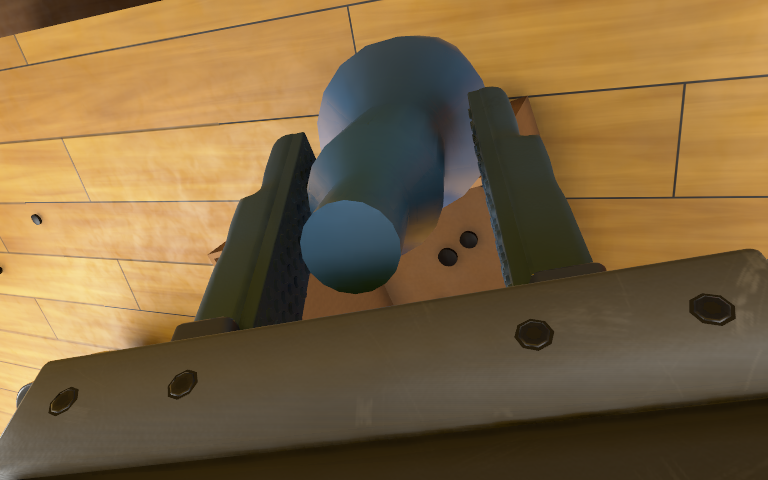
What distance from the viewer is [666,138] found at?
0.542 meters

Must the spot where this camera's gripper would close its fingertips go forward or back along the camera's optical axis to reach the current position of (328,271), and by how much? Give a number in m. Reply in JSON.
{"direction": "back", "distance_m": 0.063}

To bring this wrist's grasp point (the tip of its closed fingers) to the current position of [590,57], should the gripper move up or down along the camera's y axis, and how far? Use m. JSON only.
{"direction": "up", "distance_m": 0.168}

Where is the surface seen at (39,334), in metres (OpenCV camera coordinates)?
(-0.923, 0.253, 1.308)

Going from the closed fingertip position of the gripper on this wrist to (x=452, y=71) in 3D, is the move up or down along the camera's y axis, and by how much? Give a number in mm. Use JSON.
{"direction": "up", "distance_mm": 27}

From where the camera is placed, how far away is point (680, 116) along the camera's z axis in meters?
0.527

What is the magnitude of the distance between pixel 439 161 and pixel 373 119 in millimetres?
19

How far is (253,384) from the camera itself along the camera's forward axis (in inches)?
2.69

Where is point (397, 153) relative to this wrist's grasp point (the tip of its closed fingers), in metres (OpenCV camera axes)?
(0.001, 0.013, -0.047)

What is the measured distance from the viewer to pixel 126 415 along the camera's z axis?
0.070 meters

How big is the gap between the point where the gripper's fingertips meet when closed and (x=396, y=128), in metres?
0.042

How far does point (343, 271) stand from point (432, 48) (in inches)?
4.43

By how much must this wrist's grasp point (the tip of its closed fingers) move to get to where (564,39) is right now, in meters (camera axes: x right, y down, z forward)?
(0.195, -0.188, 0.382)

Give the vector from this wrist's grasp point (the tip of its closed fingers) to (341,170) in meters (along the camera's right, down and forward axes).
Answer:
(-0.011, 0.016, -0.048)

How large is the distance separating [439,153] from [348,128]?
0.084ft

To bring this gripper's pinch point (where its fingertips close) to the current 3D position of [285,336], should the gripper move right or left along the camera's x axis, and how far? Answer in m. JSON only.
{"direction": "left", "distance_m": 0.017}

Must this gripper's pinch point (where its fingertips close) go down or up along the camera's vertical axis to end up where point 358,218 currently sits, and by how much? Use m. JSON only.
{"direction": "down", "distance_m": 0.027}

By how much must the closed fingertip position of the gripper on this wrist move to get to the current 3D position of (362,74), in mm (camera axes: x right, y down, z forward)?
(-10, -26, 16)

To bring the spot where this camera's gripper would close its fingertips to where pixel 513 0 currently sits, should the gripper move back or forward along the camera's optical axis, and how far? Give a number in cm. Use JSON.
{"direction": "forward", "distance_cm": 38.3}

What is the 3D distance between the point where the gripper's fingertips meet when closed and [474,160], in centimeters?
4.0
